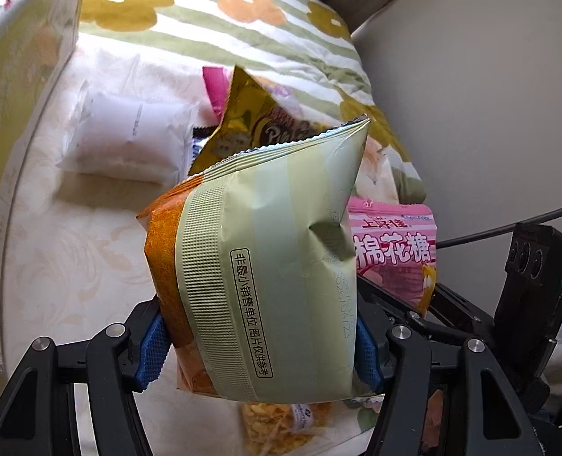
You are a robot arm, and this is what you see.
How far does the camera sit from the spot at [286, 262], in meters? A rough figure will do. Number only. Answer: 0.08
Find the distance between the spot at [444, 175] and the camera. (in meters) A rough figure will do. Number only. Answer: 0.77
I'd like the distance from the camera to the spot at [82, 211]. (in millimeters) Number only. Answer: 155
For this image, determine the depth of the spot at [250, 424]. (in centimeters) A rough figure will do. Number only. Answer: 18
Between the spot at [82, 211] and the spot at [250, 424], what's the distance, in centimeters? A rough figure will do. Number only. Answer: 21
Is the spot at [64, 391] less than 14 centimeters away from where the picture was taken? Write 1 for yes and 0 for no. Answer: 1
